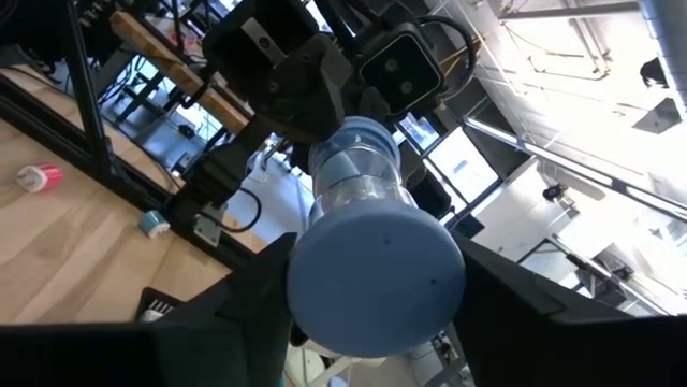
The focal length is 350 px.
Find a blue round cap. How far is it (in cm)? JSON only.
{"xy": [376, 278], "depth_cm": 8.2}
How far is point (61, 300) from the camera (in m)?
0.375
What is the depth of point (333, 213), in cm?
8.1
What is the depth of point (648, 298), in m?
3.816
